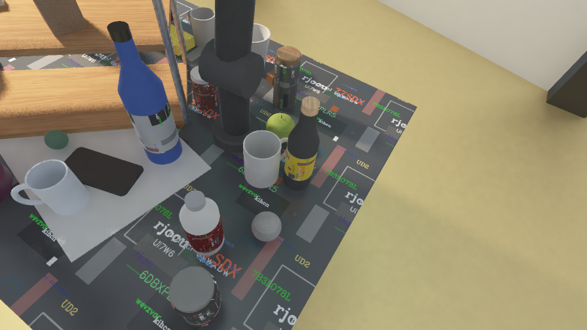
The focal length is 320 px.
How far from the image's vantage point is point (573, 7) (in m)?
1.967

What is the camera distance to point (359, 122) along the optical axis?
2.727 ft

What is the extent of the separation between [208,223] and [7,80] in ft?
2.295

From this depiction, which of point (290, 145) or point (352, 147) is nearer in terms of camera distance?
point (290, 145)

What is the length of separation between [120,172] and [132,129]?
0.416ft

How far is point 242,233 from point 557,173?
2.043m

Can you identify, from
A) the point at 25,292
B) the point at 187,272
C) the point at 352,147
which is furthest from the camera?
the point at 352,147

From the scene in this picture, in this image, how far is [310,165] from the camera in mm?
622

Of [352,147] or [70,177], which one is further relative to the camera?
[352,147]

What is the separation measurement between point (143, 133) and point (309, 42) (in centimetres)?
200.3

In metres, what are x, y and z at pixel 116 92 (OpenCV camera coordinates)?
(-0.441, -0.181, 0.791)

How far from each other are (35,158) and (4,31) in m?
0.252

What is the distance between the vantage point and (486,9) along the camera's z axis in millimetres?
2303

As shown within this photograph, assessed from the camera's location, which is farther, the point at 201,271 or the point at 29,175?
the point at 29,175

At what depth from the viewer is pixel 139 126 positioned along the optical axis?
1.961 ft

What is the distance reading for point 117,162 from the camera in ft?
2.225

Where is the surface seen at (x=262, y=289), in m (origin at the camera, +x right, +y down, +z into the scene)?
(-0.055, 0.222, 0.563)

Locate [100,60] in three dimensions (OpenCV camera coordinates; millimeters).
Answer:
(-533, -289, 876)

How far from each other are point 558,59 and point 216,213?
8.722ft

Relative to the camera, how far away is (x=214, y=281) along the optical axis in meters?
0.469

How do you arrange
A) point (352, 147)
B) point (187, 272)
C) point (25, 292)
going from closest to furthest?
point (187, 272) → point (25, 292) → point (352, 147)

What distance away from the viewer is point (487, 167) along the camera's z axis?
1823 millimetres

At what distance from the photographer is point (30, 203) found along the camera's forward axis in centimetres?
58.3
